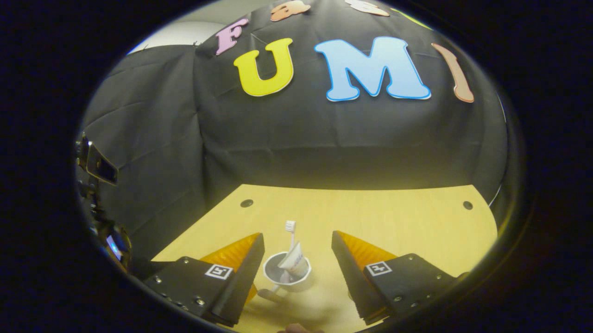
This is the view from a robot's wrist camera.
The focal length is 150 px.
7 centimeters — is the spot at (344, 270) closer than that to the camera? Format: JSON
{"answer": false}
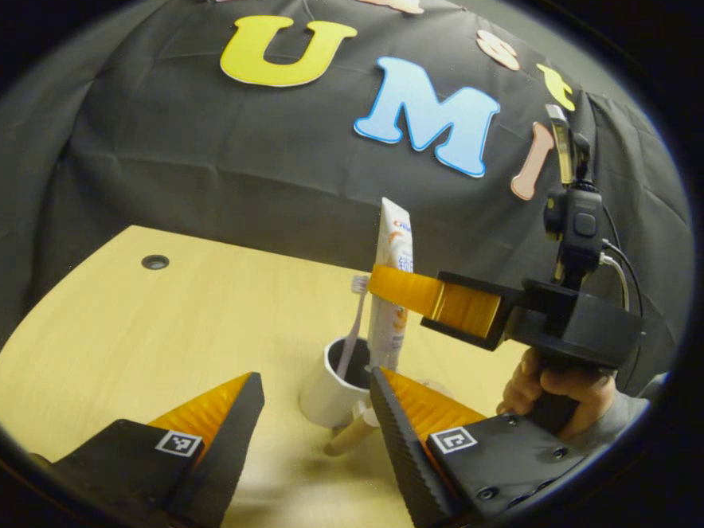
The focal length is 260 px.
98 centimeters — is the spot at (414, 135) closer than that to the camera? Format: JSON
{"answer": true}
